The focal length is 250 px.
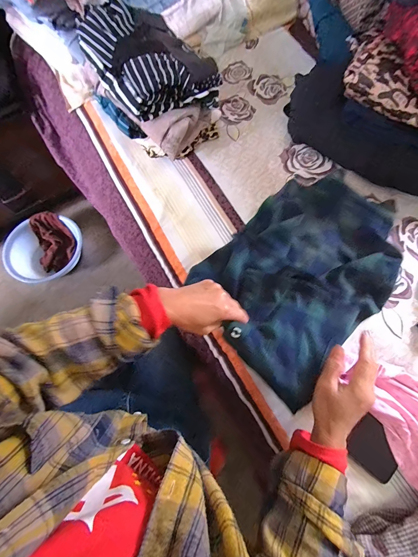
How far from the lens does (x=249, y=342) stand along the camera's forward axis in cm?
39.1

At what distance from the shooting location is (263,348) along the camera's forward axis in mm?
381

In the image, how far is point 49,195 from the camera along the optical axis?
4.042ft

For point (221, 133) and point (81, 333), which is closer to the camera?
point (81, 333)

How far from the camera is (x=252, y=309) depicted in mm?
434

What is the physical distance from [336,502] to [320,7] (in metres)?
1.060

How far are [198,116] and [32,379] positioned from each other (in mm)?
616

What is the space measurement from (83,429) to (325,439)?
1.015 feet

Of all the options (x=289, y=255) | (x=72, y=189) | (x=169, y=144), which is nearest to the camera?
(x=289, y=255)

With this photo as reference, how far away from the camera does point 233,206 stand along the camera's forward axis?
58.5cm

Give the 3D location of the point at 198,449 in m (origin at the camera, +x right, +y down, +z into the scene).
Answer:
(-0.020, 0.321, 0.466)

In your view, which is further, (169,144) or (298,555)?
(169,144)

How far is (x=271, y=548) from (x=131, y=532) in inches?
7.44

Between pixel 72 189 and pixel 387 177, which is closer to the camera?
pixel 387 177

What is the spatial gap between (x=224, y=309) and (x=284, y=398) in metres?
0.174

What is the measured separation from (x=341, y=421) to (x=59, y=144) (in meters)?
1.146

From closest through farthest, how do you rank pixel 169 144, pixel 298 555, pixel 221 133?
pixel 298 555
pixel 169 144
pixel 221 133

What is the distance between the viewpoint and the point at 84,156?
729mm

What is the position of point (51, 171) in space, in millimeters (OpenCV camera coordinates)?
(-719, -491, 1137)

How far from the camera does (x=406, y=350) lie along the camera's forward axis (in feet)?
1.543

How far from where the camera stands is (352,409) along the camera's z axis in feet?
1.081

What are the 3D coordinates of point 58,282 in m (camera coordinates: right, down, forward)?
(-0.754, 0.018, 1.249)

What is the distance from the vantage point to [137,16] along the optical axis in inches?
21.49
